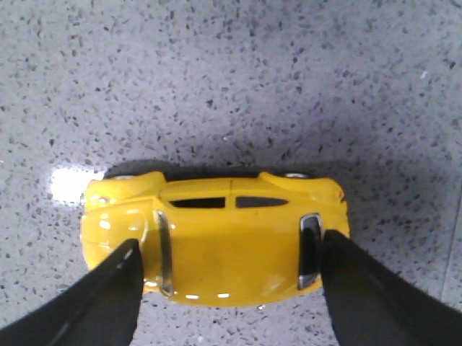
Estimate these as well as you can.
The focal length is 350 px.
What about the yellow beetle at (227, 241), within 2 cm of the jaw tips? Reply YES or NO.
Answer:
YES.
